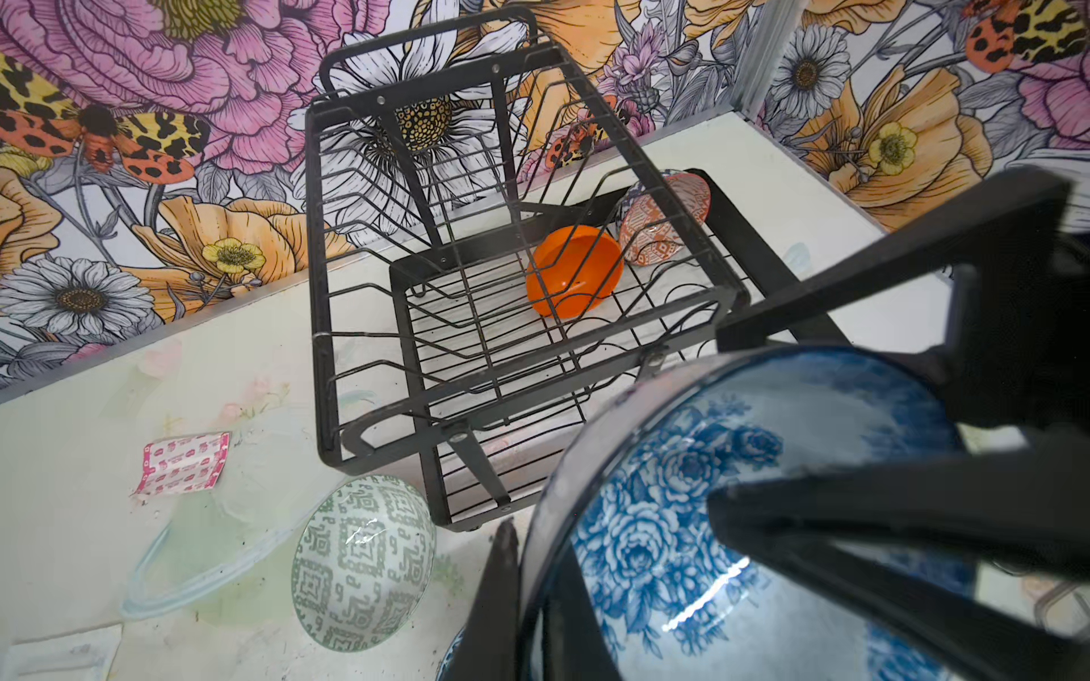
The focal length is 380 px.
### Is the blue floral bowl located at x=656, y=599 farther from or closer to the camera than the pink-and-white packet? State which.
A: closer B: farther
A: closer

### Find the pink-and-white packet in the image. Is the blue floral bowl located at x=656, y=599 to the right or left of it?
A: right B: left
A: right

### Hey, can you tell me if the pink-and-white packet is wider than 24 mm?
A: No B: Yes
B: Yes

